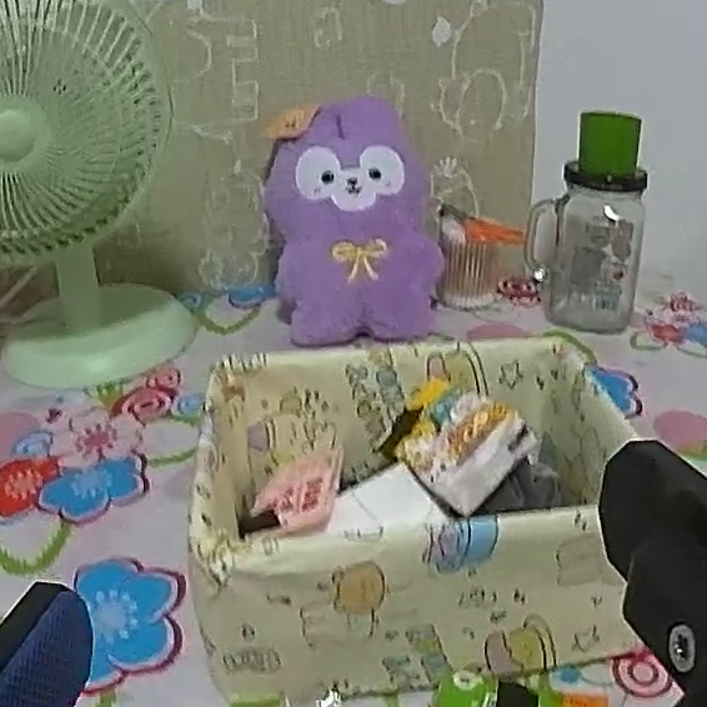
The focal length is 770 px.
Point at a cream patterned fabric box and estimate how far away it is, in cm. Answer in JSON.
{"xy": [399, 605], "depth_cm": 28.7}
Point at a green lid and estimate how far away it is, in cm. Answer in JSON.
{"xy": [610, 146], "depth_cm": 59.2}
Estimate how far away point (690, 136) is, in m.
0.73
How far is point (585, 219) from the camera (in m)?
0.62
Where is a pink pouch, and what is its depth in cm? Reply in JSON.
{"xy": [301, 499], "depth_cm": 35.1}
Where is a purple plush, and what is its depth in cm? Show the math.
Pixel: (355, 236)
Opposite edges: (271, 236), (435, 209)
Span in pixels = √((435 − 271)² + (236 − 209)²) = 166 px
True span ≈ 14.0 cm
Distance = focal length × true span / span in pixels = 770 × 14.0 / 166 = 64.9 cm
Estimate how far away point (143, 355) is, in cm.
59.3
